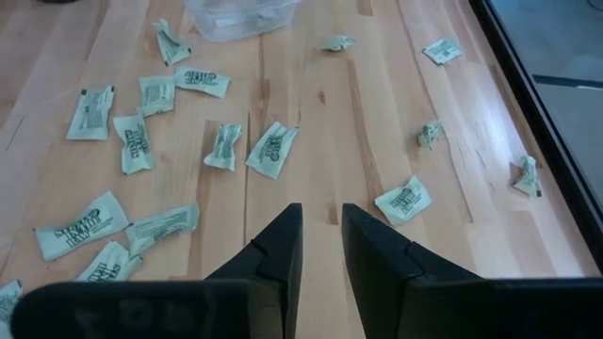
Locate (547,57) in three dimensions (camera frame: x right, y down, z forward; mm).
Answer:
(1713, -760, 2091)

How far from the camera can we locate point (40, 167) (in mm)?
265

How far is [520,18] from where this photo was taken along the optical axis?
89.50 inches

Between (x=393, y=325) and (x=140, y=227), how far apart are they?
244mm

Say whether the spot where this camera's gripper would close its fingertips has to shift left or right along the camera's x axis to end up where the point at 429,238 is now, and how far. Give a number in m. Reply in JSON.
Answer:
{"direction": "right", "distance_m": 0.114}

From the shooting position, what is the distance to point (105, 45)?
1.117ft

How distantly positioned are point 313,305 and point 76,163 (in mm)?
242

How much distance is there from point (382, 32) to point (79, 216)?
16.68 inches

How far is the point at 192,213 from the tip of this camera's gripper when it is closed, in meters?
0.19

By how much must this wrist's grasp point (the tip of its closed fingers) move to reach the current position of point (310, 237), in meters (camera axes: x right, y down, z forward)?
(-0.001, 0.044, 0.167)

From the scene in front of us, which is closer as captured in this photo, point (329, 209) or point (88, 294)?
point (88, 294)

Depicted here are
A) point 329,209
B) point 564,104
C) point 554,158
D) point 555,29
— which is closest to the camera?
point 329,209

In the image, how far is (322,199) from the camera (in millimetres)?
296

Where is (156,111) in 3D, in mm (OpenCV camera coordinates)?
(-144, -57, 308)

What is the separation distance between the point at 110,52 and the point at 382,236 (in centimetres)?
37.7

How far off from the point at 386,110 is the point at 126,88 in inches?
11.37

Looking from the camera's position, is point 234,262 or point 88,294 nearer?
point 88,294

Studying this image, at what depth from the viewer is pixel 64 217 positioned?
249 mm

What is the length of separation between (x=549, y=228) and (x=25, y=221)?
1.618 ft

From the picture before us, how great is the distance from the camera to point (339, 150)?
327mm

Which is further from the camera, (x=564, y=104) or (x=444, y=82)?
(x=564, y=104)

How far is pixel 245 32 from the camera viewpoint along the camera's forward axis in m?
0.39

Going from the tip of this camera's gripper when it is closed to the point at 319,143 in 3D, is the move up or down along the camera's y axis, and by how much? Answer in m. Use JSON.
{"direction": "up", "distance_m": 0.044}

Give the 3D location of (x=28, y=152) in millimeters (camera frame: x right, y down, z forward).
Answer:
(-241, -14, 270)

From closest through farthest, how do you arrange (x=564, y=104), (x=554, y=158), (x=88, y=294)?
(x=88, y=294) → (x=554, y=158) → (x=564, y=104)

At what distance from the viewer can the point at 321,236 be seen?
0.28m

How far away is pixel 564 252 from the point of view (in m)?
0.31
